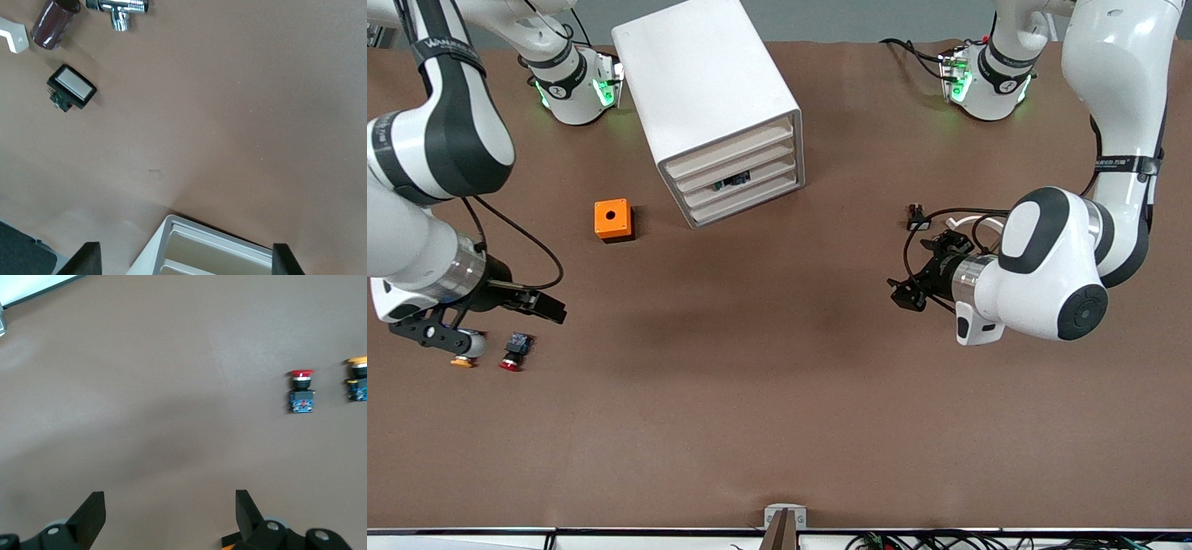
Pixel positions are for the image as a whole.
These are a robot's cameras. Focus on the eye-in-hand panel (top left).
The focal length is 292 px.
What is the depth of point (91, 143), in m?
0.45
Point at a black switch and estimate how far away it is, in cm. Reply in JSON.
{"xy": [72, 88], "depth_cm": 35.2}
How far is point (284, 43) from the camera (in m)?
0.29
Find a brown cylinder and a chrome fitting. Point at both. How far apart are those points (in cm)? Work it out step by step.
Brown cylinder: at (54, 18), depth ≈ 29.1 cm
Chrome fitting: at (115, 4), depth ≈ 27.7 cm
Offset in the image plane ≈ 6.7 cm
Depth offset = 29.1 - 27.7 = 1.4 cm
Total distance = √(offset in the image plane² + depth offset²) = √(6.7² + 1.4²) = 6.8 cm
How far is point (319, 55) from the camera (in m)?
0.30
